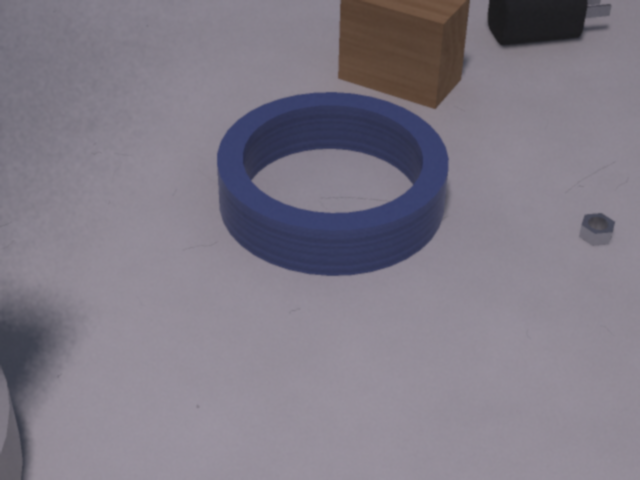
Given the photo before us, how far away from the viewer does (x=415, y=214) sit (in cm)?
45.5

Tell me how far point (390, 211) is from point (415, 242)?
0.83 inches

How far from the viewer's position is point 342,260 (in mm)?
454

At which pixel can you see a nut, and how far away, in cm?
(596, 229), 47.3 cm

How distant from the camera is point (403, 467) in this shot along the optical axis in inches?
15.22

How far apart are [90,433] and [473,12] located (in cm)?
33.9

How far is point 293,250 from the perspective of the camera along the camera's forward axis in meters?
0.45

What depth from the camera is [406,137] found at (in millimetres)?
499

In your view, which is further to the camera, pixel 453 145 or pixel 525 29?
pixel 525 29

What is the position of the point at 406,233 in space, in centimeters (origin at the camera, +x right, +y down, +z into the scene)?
(3.5, -0.3, 45.8)

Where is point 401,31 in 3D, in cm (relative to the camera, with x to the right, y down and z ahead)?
(3.8, -9.8, 53.5)

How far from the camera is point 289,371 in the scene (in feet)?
1.38

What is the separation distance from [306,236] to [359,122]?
8.7 cm

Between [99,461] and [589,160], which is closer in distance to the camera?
[99,461]

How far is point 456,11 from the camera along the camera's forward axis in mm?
531

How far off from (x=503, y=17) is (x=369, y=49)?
3.19 inches

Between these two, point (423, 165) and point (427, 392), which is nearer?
point (427, 392)

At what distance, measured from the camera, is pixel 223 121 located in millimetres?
541
